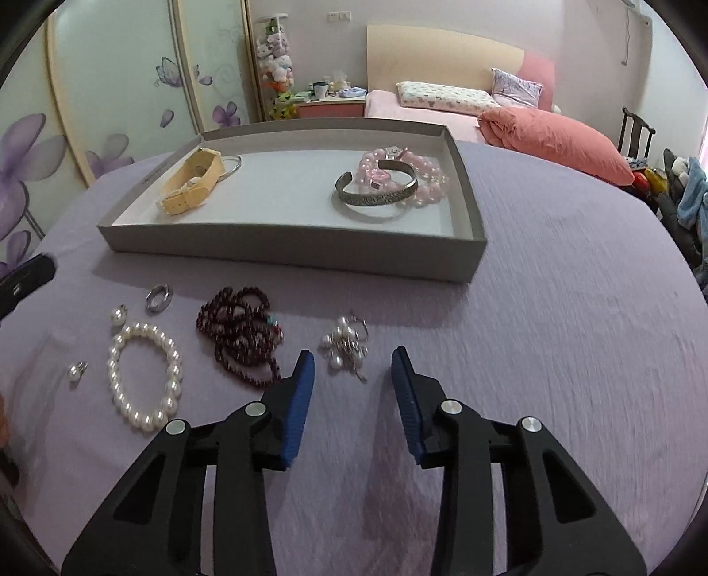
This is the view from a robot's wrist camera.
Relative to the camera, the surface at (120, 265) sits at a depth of 18.4 cm.
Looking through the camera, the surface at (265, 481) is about 9.2 cm away.
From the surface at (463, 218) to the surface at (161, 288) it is 22.0 cm.
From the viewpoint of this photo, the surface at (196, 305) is 15.4 cm away.
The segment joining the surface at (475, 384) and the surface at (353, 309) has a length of 7.6 cm.
